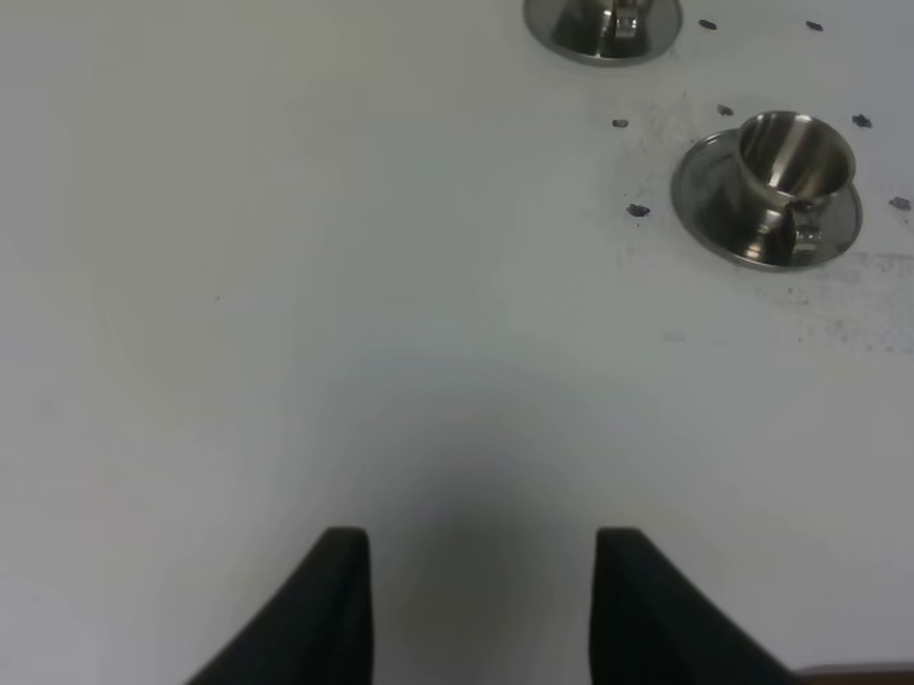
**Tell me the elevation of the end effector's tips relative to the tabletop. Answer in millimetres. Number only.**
223

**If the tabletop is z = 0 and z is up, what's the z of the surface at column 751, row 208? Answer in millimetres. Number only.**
23

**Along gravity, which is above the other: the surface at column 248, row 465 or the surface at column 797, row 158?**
surface at column 797, row 158

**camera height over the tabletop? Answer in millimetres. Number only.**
344

